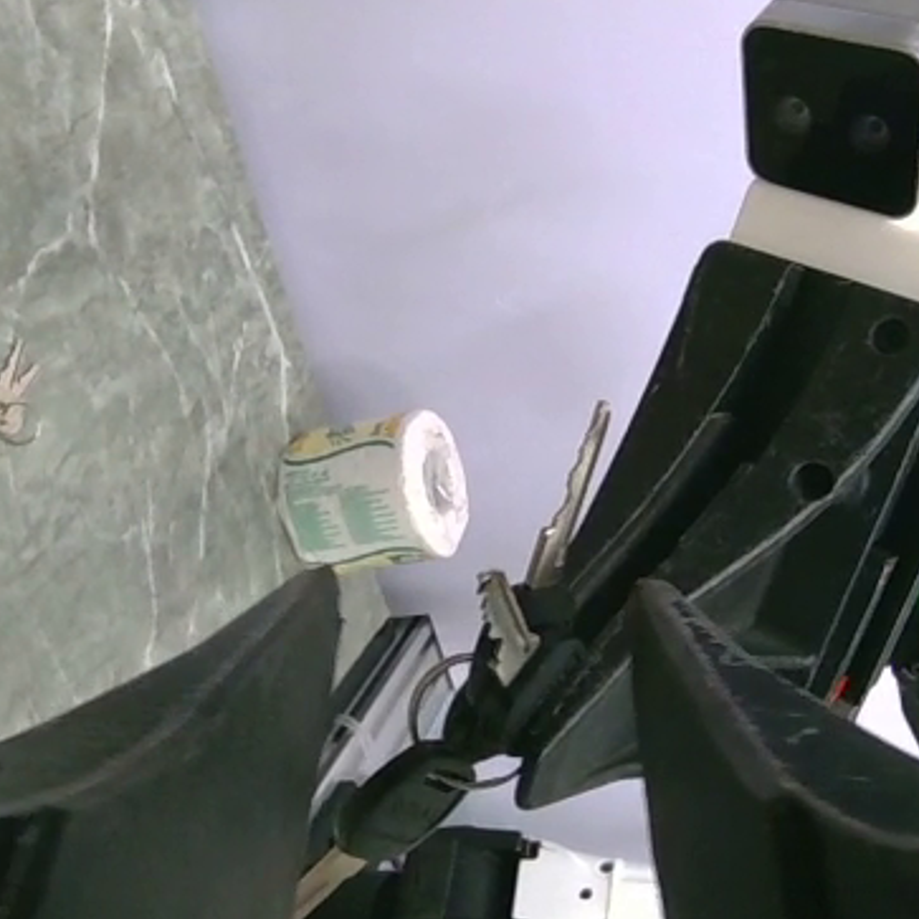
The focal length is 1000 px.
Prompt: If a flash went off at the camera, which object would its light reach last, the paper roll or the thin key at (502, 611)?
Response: the paper roll

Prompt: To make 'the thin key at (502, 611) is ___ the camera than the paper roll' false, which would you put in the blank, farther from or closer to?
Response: farther from

